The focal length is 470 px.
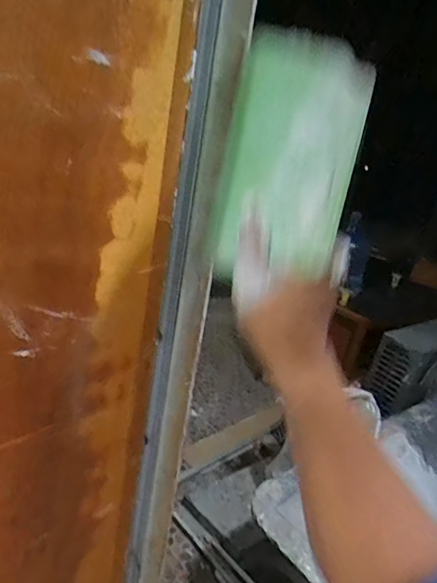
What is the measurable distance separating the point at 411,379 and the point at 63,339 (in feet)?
7.750

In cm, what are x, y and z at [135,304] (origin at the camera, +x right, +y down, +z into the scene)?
(-5.6, 0.9, 31.5)

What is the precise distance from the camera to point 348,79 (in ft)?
0.901

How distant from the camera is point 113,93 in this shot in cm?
24.9

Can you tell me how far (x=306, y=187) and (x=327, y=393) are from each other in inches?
5.63

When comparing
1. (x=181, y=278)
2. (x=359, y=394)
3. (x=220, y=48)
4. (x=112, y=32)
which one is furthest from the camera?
(x=359, y=394)

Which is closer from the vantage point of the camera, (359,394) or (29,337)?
(29,337)

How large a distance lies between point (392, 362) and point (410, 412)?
0.341m

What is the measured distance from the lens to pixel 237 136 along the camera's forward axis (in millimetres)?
354

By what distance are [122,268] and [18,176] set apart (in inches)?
3.53

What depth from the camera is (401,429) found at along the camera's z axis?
1.936m

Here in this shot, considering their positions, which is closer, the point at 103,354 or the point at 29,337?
the point at 29,337

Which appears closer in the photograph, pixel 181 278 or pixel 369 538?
pixel 369 538

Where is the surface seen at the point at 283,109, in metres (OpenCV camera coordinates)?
(0.045, -0.124, 0.319)

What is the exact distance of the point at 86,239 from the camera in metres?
0.265

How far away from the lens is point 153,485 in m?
0.454

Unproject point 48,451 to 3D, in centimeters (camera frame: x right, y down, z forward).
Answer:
(-10.7, 10.1, 29.4)

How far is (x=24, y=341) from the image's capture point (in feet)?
0.836

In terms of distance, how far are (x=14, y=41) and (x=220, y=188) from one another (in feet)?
0.625

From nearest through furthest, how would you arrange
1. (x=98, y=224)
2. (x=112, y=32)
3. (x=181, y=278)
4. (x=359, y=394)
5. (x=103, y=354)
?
(x=112, y=32) → (x=98, y=224) → (x=103, y=354) → (x=181, y=278) → (x=359, y=394)

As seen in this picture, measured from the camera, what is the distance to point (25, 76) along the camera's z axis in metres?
0.211

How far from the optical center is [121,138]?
262 mm
